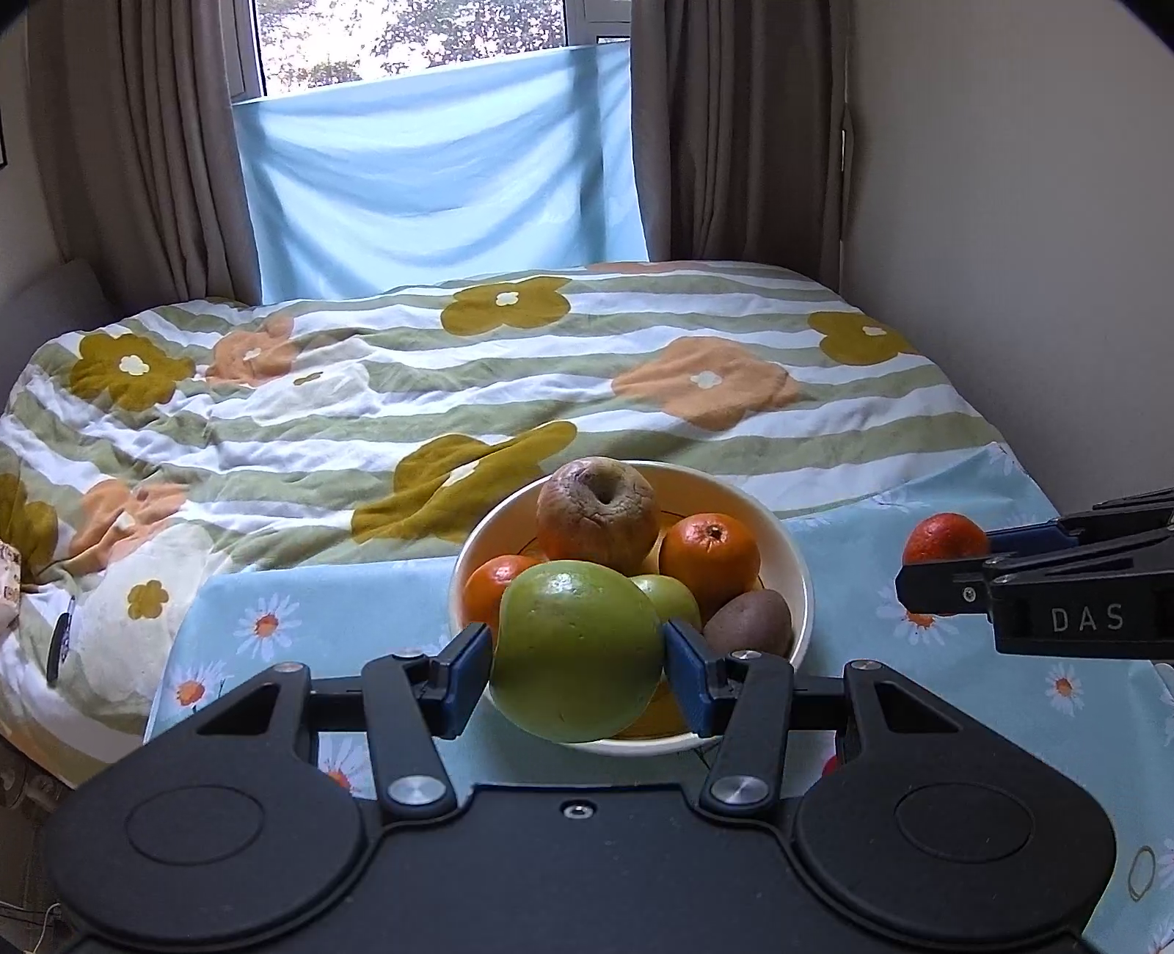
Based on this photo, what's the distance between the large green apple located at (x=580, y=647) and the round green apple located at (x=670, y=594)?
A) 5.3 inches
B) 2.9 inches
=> A) 5.3 inches
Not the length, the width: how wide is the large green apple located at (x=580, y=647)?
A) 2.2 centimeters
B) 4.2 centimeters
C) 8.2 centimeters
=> B) 4.2 centimeters
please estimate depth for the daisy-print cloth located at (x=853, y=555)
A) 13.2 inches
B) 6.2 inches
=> A) 13.2 inches
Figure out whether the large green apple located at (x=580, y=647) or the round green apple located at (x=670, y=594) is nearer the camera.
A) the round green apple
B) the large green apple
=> B) the large green apple
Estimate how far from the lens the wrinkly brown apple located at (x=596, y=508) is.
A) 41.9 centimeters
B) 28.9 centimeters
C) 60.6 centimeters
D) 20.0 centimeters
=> B) 28.9 centimeters
